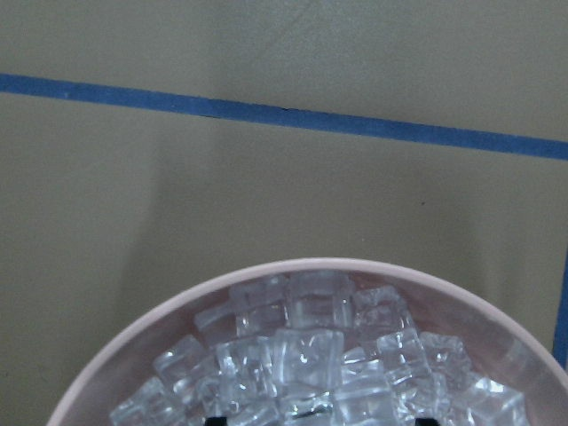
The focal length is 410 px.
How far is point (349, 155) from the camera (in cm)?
22.6
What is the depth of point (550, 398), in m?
0.144
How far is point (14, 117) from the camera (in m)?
0.223
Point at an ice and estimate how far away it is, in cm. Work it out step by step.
Position in the image: (320, 293)
Opposite edges: (289, 299), (350, 300)
Span in the image = √((350 - 289)² + (300 - 299)²) = 61 px
Actual span ≈ 2.6 cm
Distance = focal length × actual span / span in the image = 410 × 2.6 / 61 = 17.5 cm
